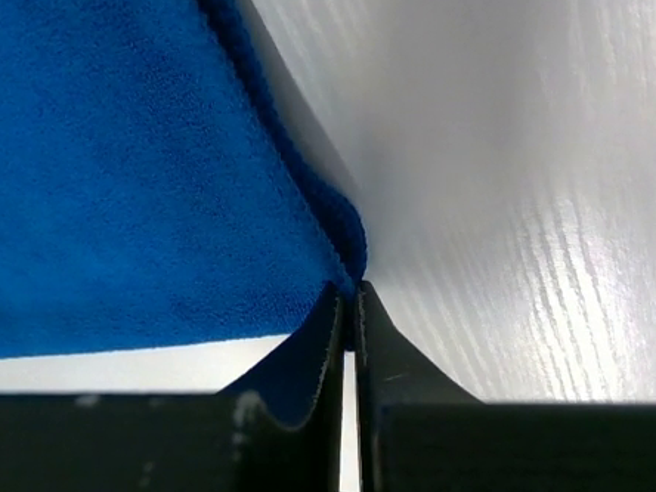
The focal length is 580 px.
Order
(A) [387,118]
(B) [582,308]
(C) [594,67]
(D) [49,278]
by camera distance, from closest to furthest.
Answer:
(C) [594,67] < (A) [387,118] < (B) [582,308] < (D) [49,278]

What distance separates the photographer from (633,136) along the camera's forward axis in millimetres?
117

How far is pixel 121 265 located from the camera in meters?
0.19

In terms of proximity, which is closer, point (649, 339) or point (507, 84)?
point (507, 84)

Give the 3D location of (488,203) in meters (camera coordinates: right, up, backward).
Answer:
(0.039, 0.011, -0.139)

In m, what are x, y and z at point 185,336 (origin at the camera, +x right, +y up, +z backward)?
(-0.048, -0.030, -0.199)

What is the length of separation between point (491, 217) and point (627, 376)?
6.8cm

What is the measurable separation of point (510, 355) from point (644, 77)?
3.65 inches

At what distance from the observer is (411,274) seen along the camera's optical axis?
164mm

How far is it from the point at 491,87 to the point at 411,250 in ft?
0.17

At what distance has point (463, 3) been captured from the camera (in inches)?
4.32

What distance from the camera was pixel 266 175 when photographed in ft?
0.47

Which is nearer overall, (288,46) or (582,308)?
(288,46)

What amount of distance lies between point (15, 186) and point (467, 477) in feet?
0.59

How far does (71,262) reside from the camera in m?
0.19

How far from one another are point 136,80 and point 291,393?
0.09 metres

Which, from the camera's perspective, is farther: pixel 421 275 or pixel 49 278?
pixel 49 278

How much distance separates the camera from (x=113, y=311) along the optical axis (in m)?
0.20

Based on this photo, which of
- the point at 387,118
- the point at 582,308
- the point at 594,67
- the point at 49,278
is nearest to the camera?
the point at 594,67

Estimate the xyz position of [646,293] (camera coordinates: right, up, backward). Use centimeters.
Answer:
(8.0, -1.2, -14.3)

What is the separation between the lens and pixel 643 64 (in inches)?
4.19

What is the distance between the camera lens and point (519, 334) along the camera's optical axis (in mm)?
167
